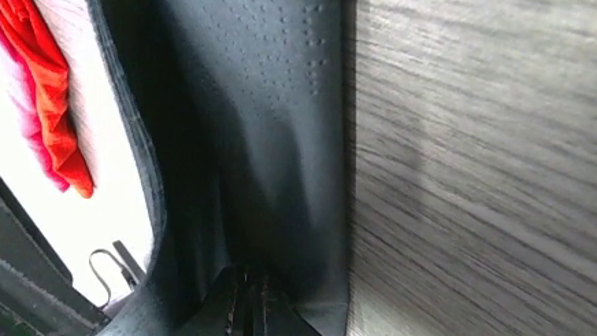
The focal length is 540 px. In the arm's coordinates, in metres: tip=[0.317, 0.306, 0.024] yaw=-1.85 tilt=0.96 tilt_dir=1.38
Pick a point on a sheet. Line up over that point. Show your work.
Sheet: pixel (262, 51)
Where the gripper would land: (291, 256)
Offset right in the image ≈ 0.000 m
Offset up in the image ≈ 0.075 m
Image right, in the arm's axes = (cos(yaw), sin(yaw)) = (cos(-1.85), sin(-1.85)) = (-0.276, -0.961)
Image up, in the arm's axes = (-sin(yaw), cos(yaw)) = (0.961, -0.276)
Move = offset right × image right + offset up × image up = 0.000 × (-0.276, -0.961) + 0.075 × (0.961, -0.276) = (0.072, -0.021) m
Goal = tip + move = (0.317, 0.306) + (0.072, -0.021) = (0.389, 0.285) m
Distance to move = √(0.072² + (-0.021)²) = 0.075 m
Lined up before the move (within 0.02 m)? 0.075 ≥ 0.02, so no
